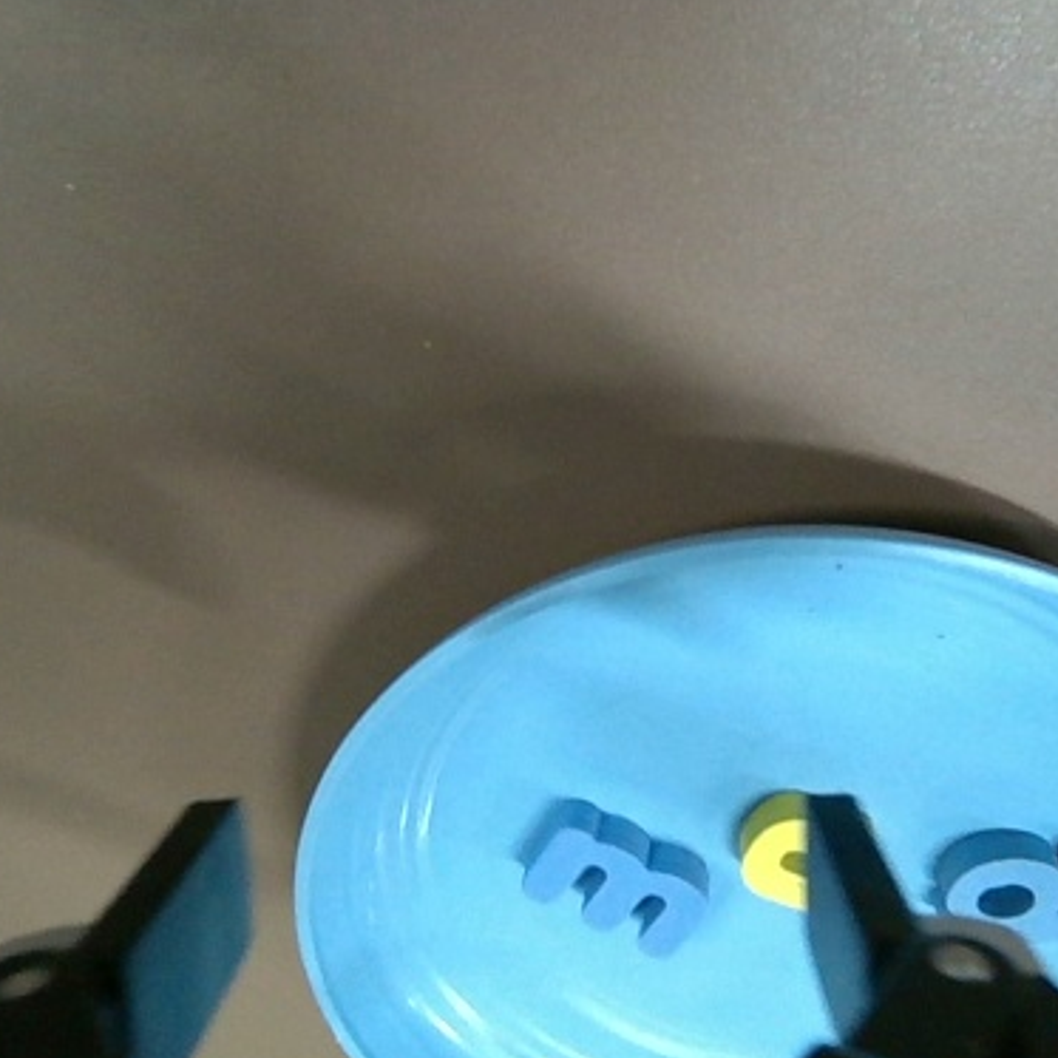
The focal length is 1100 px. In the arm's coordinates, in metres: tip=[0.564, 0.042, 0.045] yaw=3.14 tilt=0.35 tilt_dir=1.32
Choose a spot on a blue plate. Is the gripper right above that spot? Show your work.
Blue plate: pixel (877, 679)
Where the gripper would land: (557, 652)
Offset right in the picture ≈ 0.059 m
Offset up in the picture ≈ -0.006 m
Picture right, in the arm's axes = (cos(yaw), sin(yaw)) = (cos(3.14), sin(3.14)) = (-1.000, 0.002)
Picture up, in the arm's axes = (-sin(yaw), cos(yaw)) = (-0.002, -1.000)
Move = offset right * picture right + offset up * picture up = 0.059 * (-1.000, 0.002) + (-0.006) * (-0.002, -1.000) = (-0.059, 0.006) m
Goal = tip + move = (0.564, 0.042) + (-0.059, 0.006) = (0.505, 0.048) m
Length of the move = sqrt((-0.059)^2 + 0.006^2) = 0.059 m
Lined up (within 0.02 m)? 0.059 >= 0.02, so no
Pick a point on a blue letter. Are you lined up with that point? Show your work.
Blue letter: pixel (616, 869)
Where the gripper would land: (557, 652)
Offset right in the picture ≈ 0.011 m
Offset up in the picture ≈ -0.053 m
Picture right, in the arm's axes = (cos(yaw), sin(yaw)) = (cos(3.14), sin(3.14)) = (-1.000, 0.002)
Picture up, in the arm's axes = (-sin(yaw), cos(yaw)) = (-0.002, -1.000)
Move = offset right * picture right + offset up * picture up = 0.011 * (-1.000, 0.002) + (-0.053) * (-0.002, -1.000) = (-0.011, 0.053) m
Goal = tip + move = (0.564, 0.042) + (-0.011, 0.053) = (0.553, 0.095) m
Length of the move = sqrt((-0.011)^2 + 0.053^2) = 0.054 m
Lined up (within 0.02 m)? 0.054 >= 0.02, so no
